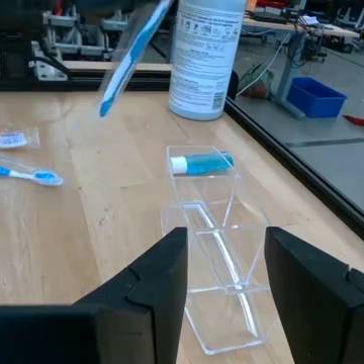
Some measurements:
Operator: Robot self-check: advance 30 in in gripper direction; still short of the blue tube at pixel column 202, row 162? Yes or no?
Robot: no
